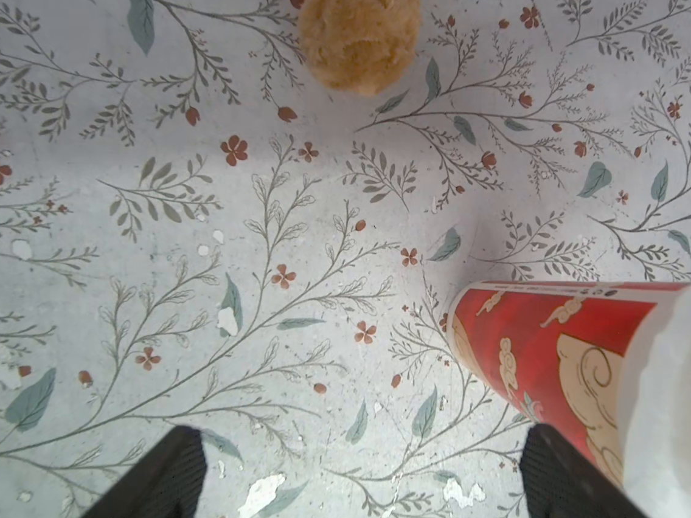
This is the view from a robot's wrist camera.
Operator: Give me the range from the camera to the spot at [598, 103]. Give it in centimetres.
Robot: around 28.7 cm
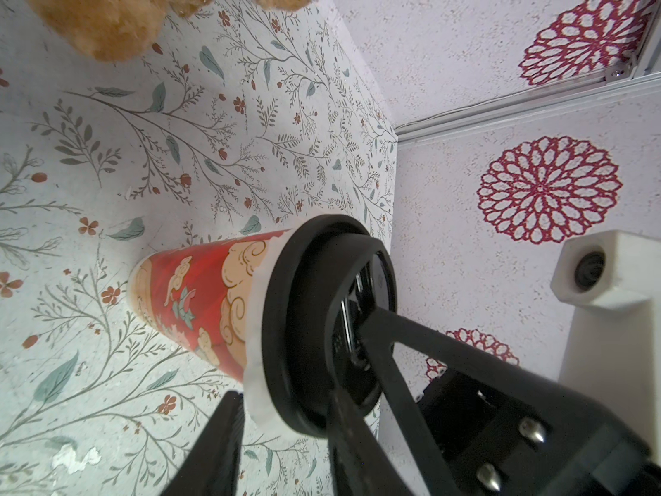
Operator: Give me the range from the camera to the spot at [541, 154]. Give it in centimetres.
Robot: around 63.7 cm
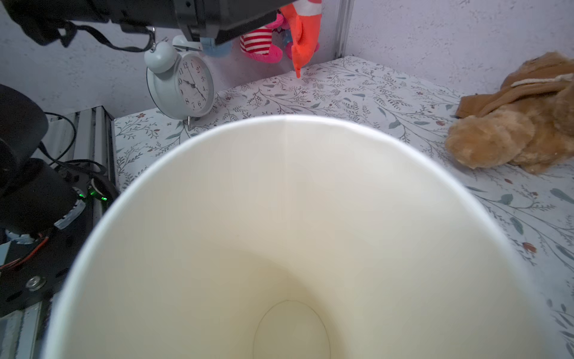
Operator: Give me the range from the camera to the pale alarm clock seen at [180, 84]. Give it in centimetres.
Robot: around 34.6 cm
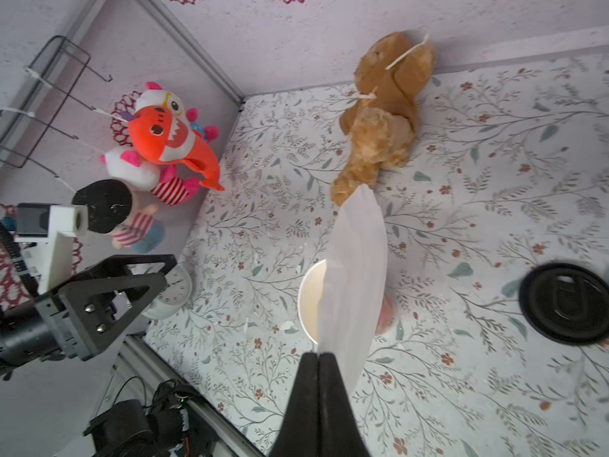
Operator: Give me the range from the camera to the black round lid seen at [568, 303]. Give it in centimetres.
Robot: around 28.5 cm
